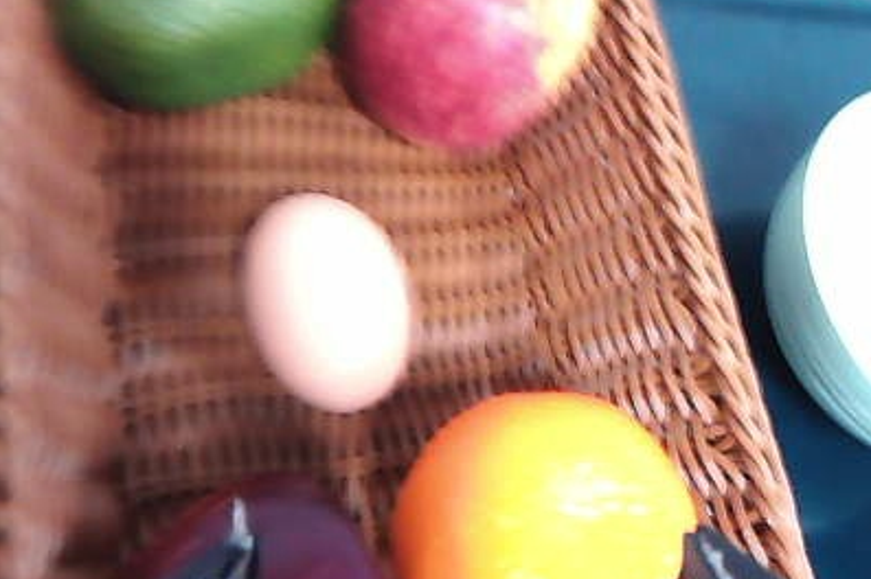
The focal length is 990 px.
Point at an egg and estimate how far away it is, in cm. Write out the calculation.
Pixel: (327, 299)
Edges: (326, 196), (326, 409)
Apparent span = 409 - 196 = 213 px
True span ≈ 5.7 cm
Distance from the camera = focal length · true span / apparent span = 990 · 5.7 / 213 = 26.5 cm
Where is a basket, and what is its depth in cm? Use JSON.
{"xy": [112, 393], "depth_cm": 26.0}
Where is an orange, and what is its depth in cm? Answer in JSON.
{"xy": [547, 514], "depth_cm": 23.5}
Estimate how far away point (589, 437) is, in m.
0.246
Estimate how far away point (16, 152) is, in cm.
22.9
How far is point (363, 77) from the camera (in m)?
0.297
